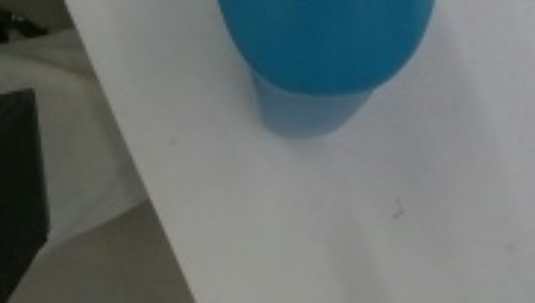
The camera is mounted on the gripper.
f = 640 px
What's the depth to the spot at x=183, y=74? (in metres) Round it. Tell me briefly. 0.30 metres.
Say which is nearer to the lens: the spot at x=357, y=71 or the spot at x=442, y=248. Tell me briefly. That's the spot at x=357, y=71.
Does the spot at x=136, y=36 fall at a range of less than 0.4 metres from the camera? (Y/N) Y
